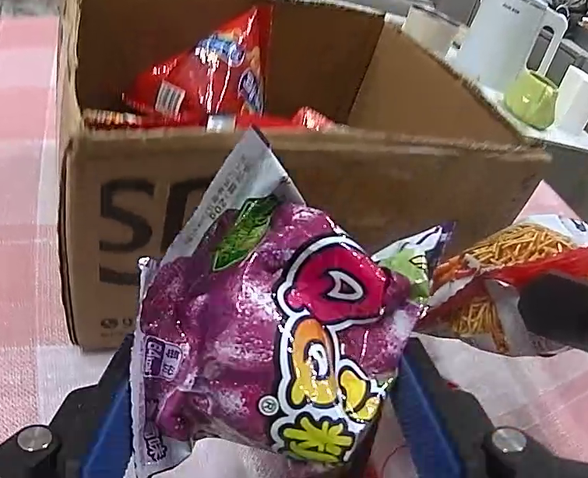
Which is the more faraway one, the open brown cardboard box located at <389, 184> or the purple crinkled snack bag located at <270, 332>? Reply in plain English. Checking the open brown cardboard box located at <389, 184> against the purple crinkled snack bag located at <270, 332>, the farther from the camera turns out to be the open brown cardboard box.
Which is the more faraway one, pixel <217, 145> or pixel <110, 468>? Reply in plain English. Checking pixel <217, 145> against pixel <110, 468>, the farther from the camera turns out to be pixel <217, 145>.
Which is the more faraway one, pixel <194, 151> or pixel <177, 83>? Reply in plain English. Checking pixel <194, 151> against pixel <177, 83>, the farther from the camera turns out to be pixel <177, 83>.
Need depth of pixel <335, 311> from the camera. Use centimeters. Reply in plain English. Judging by eye, pixel <335, 311> is 10.2 cm from the camera.
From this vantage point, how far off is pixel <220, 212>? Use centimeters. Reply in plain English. From where the picture was taken, pixel <220, 212> is about 11.3 cm away.
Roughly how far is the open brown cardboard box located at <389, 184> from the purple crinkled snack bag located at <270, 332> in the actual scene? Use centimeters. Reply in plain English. The purple crinkled snack bag located at <270, 332> lies at a distance from the open brown cardboard box located at <389, 184> of about 10.2 cm.
